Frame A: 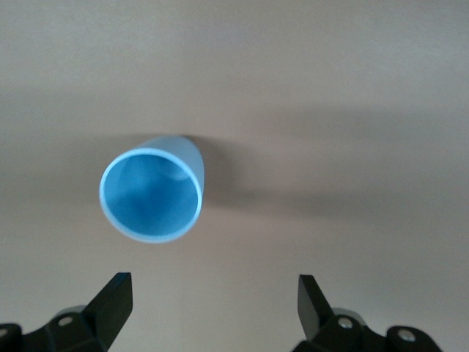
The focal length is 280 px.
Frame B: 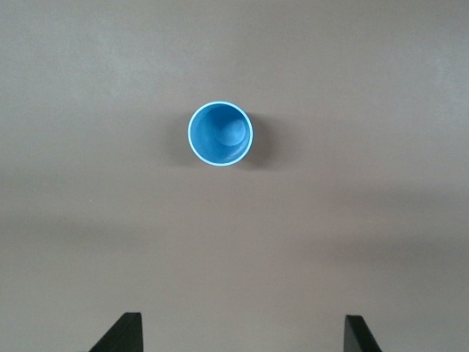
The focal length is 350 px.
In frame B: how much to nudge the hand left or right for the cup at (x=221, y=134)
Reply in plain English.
Estimate: 5.8 centimeters to the left.
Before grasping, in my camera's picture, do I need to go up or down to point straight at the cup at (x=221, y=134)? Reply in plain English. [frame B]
Shift up, then it points at the cup at (x=221, y=134).
